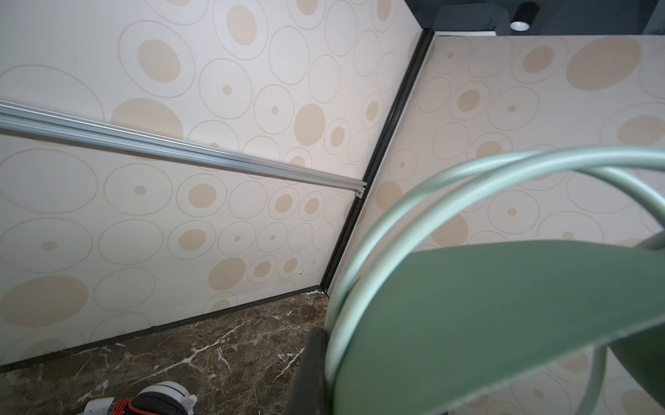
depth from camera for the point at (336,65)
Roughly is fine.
approximately 24 in
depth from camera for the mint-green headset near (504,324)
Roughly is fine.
approximately 2 in
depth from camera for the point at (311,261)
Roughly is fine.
approximately 35 in
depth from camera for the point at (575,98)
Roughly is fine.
approximately 21 in
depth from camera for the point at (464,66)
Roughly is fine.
approximately 27 in
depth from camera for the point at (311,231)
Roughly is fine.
approximately 33 in
